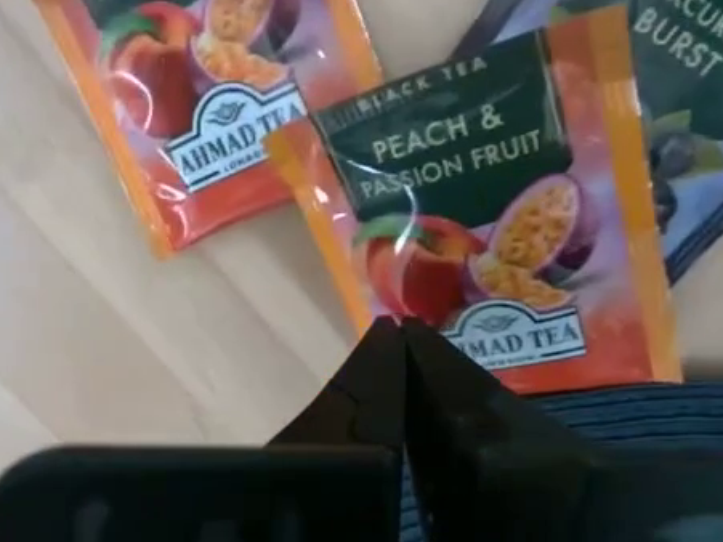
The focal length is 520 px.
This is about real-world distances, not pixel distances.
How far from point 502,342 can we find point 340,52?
69 millimetres

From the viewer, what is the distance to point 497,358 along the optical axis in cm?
11.6

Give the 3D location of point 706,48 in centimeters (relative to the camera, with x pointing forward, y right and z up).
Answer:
(9.3, 6.1, 4.0)

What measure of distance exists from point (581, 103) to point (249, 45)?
0.210 feet

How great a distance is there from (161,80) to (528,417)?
0.098 metres

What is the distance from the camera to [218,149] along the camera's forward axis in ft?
0.363

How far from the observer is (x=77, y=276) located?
133 millimetres

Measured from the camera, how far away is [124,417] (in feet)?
0.478

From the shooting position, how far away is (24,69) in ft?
0.385

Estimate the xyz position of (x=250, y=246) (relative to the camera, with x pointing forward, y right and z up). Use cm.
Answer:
(12.3, -2.6, 0.6)

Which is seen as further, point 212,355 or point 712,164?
point 212,355

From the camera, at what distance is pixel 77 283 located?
5.27 inches

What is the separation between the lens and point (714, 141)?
9.8 centimetres

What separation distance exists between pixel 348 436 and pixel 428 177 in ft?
0.184

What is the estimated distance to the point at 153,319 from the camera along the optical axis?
0.439 feet

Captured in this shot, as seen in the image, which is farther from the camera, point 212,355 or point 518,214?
point 212,355

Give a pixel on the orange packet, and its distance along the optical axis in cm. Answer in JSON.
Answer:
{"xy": [515, 342], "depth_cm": 11.3}

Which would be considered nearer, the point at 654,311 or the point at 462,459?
the point at 462,459
